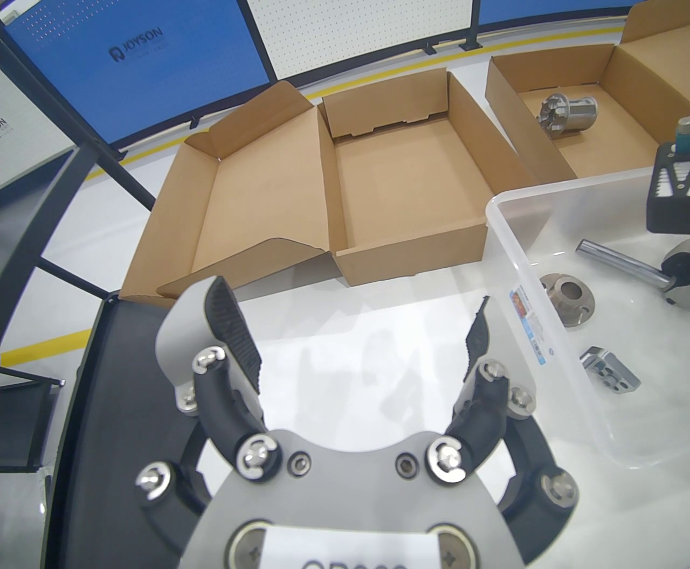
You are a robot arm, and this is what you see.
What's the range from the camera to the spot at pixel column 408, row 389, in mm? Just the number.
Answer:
232
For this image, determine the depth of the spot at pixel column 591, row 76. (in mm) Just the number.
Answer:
379
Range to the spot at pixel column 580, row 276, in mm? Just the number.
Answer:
250
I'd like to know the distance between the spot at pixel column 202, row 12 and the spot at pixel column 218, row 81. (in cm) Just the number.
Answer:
33.9
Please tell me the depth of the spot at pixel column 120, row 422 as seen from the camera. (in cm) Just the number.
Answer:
29.6
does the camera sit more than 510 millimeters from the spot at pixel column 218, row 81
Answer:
yes
